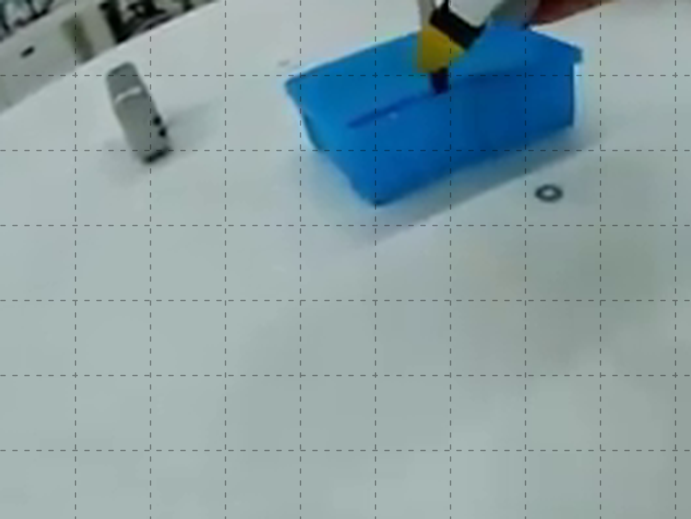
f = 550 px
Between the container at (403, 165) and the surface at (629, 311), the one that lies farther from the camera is the container at (403, 165).
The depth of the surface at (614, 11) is forty-nine centimetres.
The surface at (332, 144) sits thirty-one centimetres from the camera.
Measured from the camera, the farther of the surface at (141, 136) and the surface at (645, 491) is the surface at (141, 136).
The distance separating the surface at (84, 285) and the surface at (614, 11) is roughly fifty-five centimetres.
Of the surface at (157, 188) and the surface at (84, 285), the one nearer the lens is the surface at (84, 285).
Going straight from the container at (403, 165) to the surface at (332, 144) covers four centimetres.
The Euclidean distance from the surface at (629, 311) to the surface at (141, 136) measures thirty-nine centimetres.
